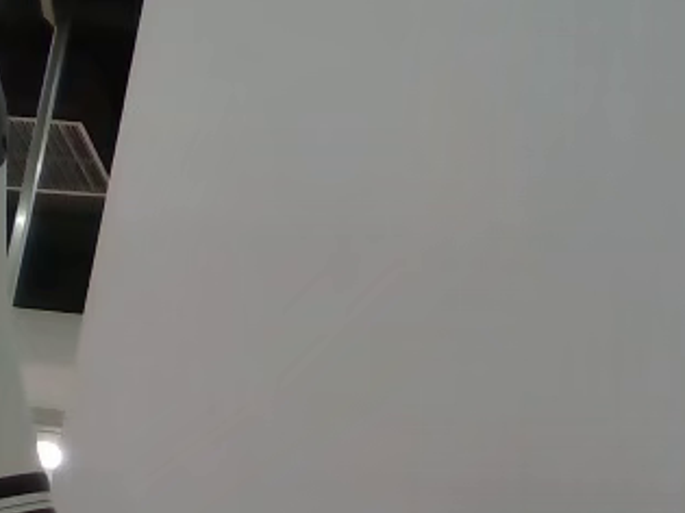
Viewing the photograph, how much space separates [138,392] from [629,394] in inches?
11.14

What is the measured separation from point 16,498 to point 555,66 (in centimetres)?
50.7

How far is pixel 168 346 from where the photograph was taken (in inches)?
30.54

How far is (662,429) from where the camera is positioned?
744 mm

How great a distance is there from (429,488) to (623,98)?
0.26 metres

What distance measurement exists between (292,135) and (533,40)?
0.519ft

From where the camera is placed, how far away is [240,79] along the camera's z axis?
83.1 centimetres

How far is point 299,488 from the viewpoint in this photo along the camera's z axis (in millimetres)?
743

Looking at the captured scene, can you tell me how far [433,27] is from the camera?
835 mm

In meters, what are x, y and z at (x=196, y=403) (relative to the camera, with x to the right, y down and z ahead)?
(-0.085, 0.086, 0.763)

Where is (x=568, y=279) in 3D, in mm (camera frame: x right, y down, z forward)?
(131, 14, 776)

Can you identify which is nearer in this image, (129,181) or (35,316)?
(129,181)

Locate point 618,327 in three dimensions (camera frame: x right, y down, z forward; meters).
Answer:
(0.158, 0.041, 0.765)

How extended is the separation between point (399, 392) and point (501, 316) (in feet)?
0.24

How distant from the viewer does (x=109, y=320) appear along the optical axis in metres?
0.78

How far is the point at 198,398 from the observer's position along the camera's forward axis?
764 millimetres

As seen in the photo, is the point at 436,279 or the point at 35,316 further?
the point at 35,316

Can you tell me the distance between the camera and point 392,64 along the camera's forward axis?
82.8 cm

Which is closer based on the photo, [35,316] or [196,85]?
[196,85]

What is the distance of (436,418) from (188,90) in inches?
10.23

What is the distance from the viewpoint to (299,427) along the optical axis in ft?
2.48
